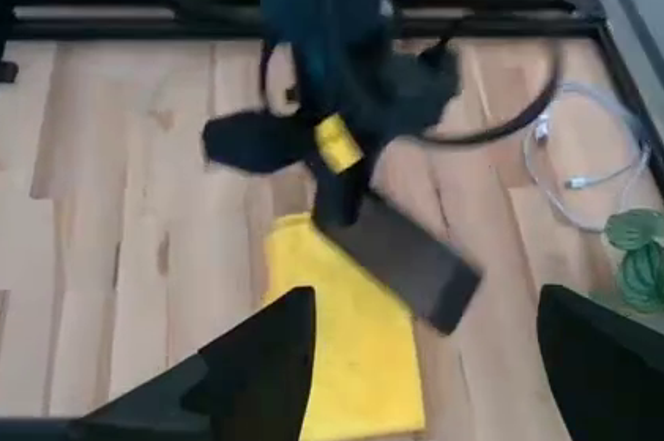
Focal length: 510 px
Query: What's the range from the camera to the microfiber cloth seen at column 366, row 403 in centimeters? Just the number.
Result: 42.9
Query: Horizontal and vertical move so the jaws point at the microfiber cloth in centimeters?
Result: left: 2.4, then down: 23.6
